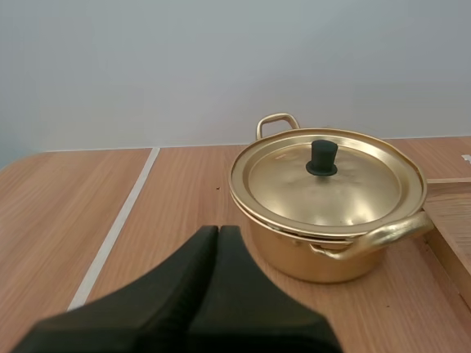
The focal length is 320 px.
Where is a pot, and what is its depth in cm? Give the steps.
Pixel: (327, 197)
Edge pixels: (229, 179), (426, 232)
Span in pixels = √((426 − 229)² + (232 − 179)²) = 204 px
Actual span ≈ 16.0 cm
Depth = focal length × actual span / span in pixels = 320 × 16.0 / 204 = 25.1 cm
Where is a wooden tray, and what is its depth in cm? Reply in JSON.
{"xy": [469, 209], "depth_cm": 33.3}
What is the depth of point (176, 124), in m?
0.49
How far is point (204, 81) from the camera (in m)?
0.45
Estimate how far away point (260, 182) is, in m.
0.29
